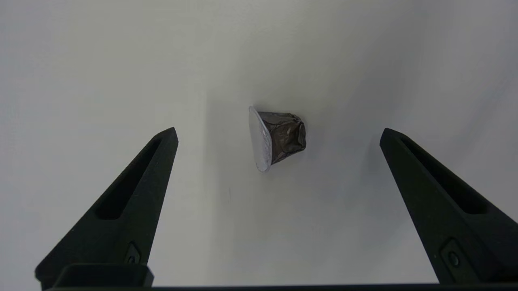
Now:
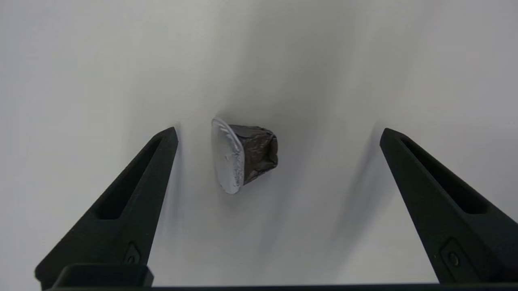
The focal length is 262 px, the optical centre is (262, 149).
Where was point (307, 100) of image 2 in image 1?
[334, 89]
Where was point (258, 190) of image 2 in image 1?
[291, 169]
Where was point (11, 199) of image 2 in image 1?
[110, 163]
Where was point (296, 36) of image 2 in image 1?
[323, 31]
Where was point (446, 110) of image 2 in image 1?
[489, 99]
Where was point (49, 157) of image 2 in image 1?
[131, 133]
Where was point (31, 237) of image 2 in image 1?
hidden
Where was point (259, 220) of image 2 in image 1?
[292, 195]
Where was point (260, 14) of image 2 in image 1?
[289, 13]
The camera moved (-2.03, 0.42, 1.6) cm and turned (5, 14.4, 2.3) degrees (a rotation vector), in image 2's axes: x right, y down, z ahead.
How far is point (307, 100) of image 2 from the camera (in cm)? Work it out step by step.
In image 1: (334, 89)
Lens distortion: small
With the camera's turn undone = (334, 89) rotated by (-5, -14.4, -2.3) degrees = (264, 113)
Shift in x = 264 − 307 = -43 px
Pixels from centre = 264 − 262 = 2 px
Depth = (focal length × move right − pixels from centre × move ahead) / shift = (262 × (-2.03) − 2 × 1.6) / (-43) = (-531.86 − 3.2) / (-43) = -535.06 / (-43) = 12.4 cm
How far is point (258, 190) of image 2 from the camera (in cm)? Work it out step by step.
In image 1: (291, 169)
Lens distortion: small
With the camera's turn undone = (291, 169) rotated by (-5, -14.4, -2.3) degrees = (226, 193)
Shift in x = 226 − 258 = -32 px
Pixels from centre = 226 − 262 = -36 px
Depth = (focal length × move right − pixels from centre × move ahead) / shift = (262 × (-2.03) − (-36) × 1.6) / (-32) = (-531.86 − (-57.6)) / (-32) = -474.26 / (-32) = 14.8 cm
